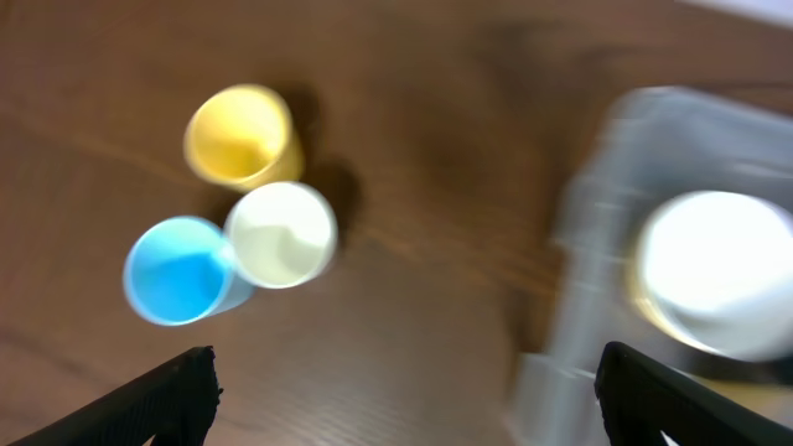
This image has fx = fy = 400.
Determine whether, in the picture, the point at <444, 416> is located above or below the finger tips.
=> below
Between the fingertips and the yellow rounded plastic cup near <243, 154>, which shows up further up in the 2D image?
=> the yellow rounded plastic cup near <243, 154>
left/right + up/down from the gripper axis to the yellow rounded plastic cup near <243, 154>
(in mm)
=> left 147mm, then down 36mm
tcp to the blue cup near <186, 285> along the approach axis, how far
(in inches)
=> 8.3in
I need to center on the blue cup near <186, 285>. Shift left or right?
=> left
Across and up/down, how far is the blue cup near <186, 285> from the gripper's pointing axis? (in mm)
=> left 181mm, then down 125mm
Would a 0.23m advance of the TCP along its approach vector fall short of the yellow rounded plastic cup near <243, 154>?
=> yep
